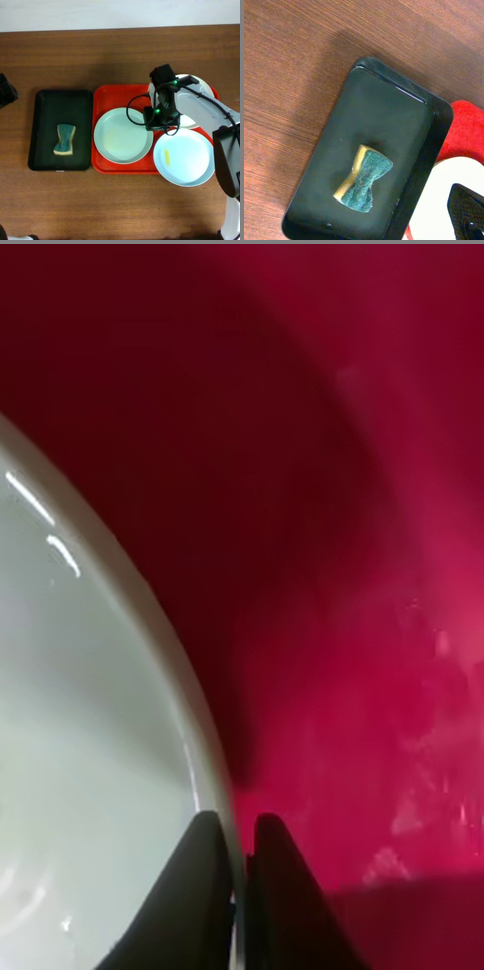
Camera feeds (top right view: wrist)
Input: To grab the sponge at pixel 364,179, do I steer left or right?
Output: Right
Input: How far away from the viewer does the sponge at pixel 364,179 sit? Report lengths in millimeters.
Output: 322 mm
